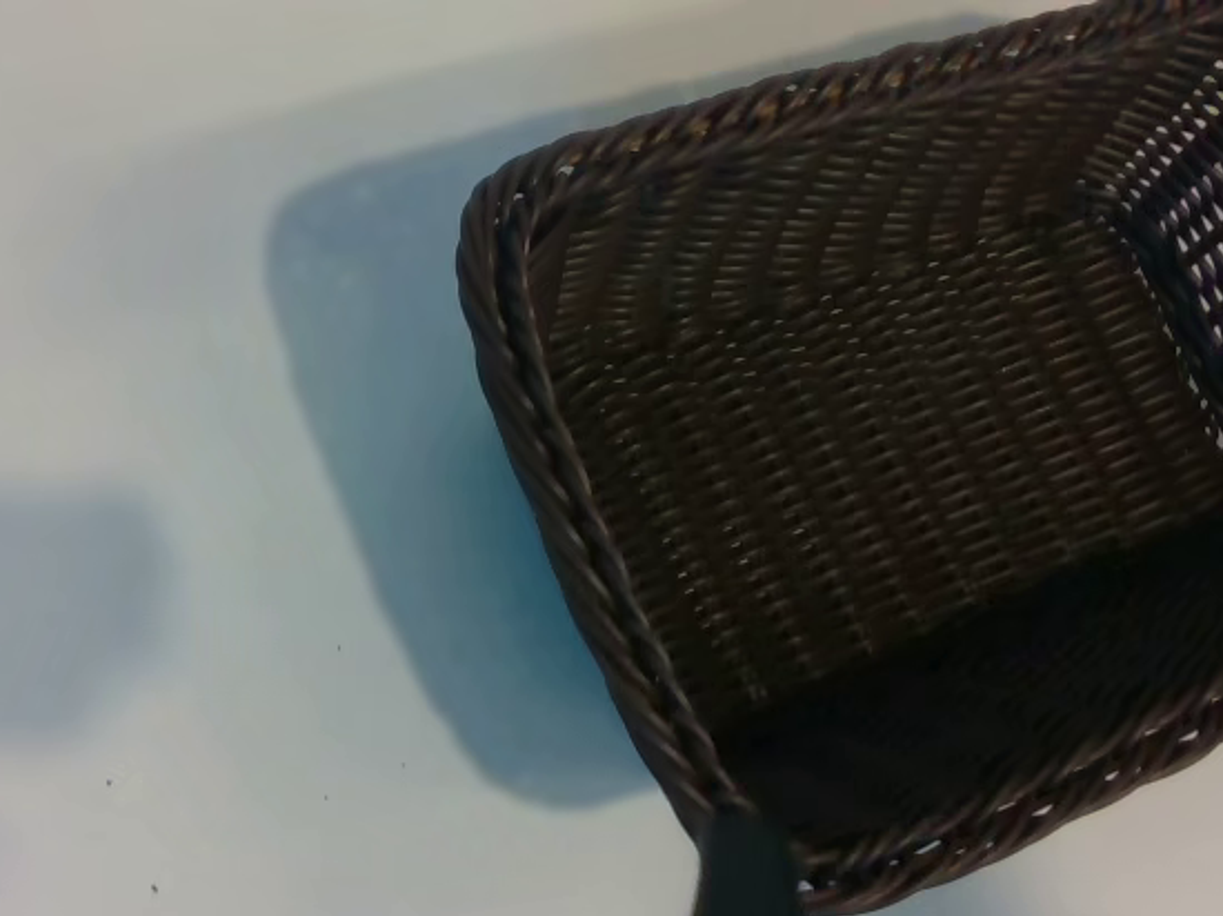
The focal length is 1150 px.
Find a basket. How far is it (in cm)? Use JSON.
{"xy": [877, 361], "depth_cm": 40.4}
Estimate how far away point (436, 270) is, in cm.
38.0
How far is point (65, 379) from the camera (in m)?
0.334
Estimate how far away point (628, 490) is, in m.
0.368
